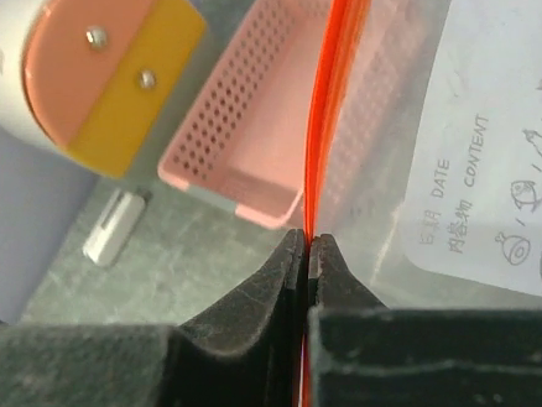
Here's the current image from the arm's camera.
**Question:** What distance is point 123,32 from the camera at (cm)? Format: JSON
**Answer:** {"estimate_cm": 52.2}

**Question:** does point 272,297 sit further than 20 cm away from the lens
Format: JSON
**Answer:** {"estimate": false}

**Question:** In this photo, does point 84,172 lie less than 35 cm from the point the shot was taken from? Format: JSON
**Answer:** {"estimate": false}

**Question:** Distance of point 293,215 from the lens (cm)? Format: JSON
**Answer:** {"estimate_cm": 44.6}

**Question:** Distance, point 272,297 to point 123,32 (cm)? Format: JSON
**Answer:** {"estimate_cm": 49.9}

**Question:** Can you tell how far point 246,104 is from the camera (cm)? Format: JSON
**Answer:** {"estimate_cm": 62.8}

